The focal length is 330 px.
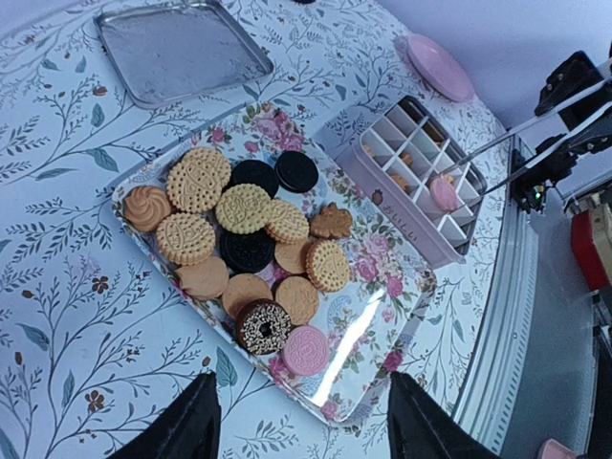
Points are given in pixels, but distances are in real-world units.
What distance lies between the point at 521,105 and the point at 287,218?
78.4cm

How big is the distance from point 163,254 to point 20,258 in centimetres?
12.6

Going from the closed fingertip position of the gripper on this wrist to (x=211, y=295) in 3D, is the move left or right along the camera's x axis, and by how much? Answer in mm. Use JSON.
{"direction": "left", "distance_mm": 69}

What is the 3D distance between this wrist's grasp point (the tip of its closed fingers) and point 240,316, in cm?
15.4

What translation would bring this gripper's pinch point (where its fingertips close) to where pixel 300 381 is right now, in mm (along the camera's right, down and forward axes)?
(-2, 81, 164)

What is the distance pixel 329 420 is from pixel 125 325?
0.184 meters

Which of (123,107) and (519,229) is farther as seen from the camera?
(519,229)

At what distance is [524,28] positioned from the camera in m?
0.562

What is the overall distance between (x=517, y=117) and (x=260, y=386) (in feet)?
2.908

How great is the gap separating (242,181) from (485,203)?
17.01 inches

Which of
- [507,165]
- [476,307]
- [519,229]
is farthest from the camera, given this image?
[507,165]

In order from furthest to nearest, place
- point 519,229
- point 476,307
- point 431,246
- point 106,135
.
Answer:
point 519,229
point 476,307
point 431,246
point 106,135

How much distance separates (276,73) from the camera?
398 mm

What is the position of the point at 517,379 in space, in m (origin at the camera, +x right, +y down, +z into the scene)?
(0.327, 0.235, 0.384)

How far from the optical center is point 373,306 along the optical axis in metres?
0.318

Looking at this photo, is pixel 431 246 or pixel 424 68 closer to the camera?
pixel 431 246

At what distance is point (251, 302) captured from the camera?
0.247 metres

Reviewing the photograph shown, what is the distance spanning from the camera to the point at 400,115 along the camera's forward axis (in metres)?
0.405

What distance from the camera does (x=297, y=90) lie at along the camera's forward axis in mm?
401

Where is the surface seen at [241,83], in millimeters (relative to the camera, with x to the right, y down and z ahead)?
(-73, -168, 360)

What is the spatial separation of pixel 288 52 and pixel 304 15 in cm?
14.0

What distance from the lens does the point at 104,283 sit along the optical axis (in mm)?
220

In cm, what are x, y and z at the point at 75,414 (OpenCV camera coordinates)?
(-16.7, 13.9, 17.0)

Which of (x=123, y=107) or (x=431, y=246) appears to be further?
(x=431, y=246)

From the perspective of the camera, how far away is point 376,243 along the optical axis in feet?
1.155

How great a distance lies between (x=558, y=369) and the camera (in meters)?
0.452

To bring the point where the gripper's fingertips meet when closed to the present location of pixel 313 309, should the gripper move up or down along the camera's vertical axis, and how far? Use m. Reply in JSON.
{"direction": "down", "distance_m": 0.022}
